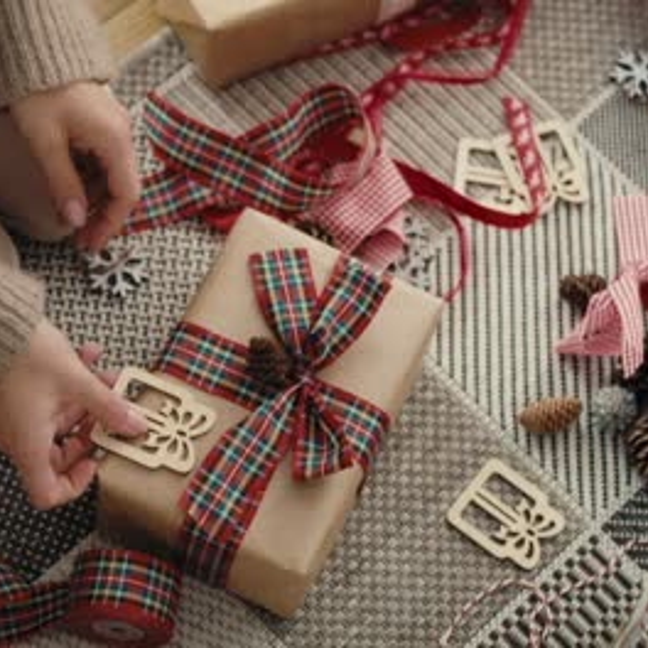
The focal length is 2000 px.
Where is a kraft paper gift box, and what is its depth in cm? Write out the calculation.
Location: (285, 501)
Edges: (227, 585), (339, 256)
Size in the image = sqrt((339 - 227)^2 + (585 - 256)^2) = 348 px
True size: about 19.7 cm
Depth = focal length * true size / size in the image = 2000 * 19.7 / 348 = 113.2 cm
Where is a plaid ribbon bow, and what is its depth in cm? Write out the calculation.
Location: (283, 411)
Edges: (202, 578), (344, 256)
Size in the image = sqrt((344 - 202)^2 + (578 - 256)^2) = 352 px
True size: about 19.8 cm
Depth = focal length * true size / size in the image = 2000 * 19.8 / 352 = 112.5 cm
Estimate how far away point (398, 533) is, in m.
1.211
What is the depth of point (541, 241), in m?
1.281
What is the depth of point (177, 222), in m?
1.272
